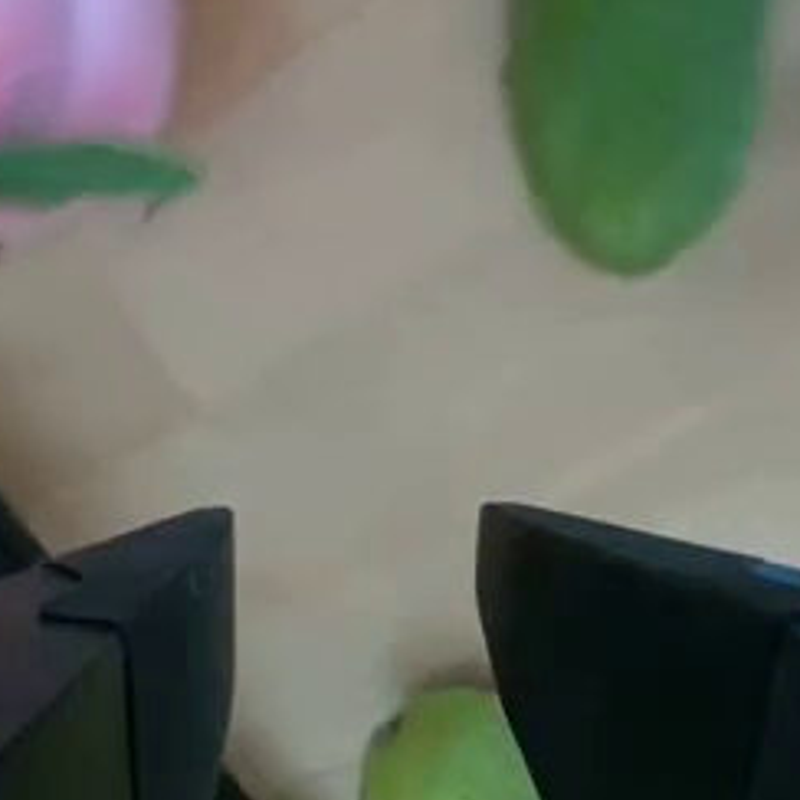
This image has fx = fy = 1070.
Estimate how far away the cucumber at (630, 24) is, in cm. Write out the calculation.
Physical span ~ 3.9 cm
Opposite edges: (508, 21), (763, 29)
Apparent span = sqrt((763 - 508)**2 + (29 - 21)**2) = 255 px
Distance from the camera = focal length * physical span / apparent span = 1070 * 3.9 / 255 = 16.4 cm
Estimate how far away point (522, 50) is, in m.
0.177
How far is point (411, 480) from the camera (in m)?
0.227
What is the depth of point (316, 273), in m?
0.213
